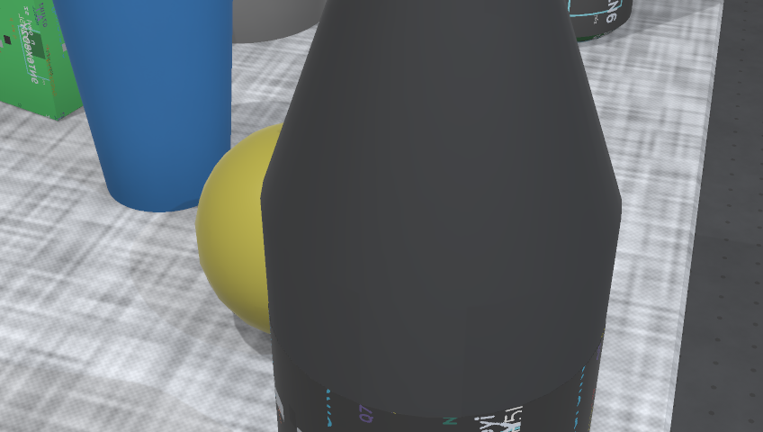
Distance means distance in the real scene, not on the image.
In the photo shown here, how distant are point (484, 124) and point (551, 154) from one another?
12mm

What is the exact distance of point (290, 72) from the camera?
0.51 meters

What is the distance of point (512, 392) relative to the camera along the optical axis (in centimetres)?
17.2

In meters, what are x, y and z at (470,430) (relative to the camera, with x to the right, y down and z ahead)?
(0.014, 0.034, 0.175)

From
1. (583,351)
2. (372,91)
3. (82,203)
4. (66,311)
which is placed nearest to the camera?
(372,91)

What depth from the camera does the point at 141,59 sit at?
1.234 ft

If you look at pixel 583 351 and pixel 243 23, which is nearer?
pixel 583 351

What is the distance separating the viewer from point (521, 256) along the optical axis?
16.0cm

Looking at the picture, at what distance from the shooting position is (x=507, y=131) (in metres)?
0.15

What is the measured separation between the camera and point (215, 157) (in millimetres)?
418

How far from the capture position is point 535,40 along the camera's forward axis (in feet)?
0.50

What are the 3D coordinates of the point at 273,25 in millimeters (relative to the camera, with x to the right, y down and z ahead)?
(-53, -93, 537)

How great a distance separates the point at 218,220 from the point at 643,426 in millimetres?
141

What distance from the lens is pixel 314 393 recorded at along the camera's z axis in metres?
0.18

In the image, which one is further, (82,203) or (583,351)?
(82,203)

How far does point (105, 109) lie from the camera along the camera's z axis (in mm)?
393

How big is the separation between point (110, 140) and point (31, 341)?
0.08 m

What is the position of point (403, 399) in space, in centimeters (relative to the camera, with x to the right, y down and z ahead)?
(0.3, 2.9, 17.1)

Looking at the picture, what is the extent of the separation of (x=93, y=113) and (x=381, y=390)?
0.854 ft

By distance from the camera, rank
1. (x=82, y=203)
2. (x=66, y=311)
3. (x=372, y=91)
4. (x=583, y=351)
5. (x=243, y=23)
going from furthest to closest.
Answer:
(x=243, y=23)
(x=82, y=203)
(x=66, y=311)
(x=583, y=351)
(x=372, y=91)

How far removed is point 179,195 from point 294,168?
25.7 cm

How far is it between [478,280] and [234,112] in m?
0.34

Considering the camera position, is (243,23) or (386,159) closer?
(386,159)
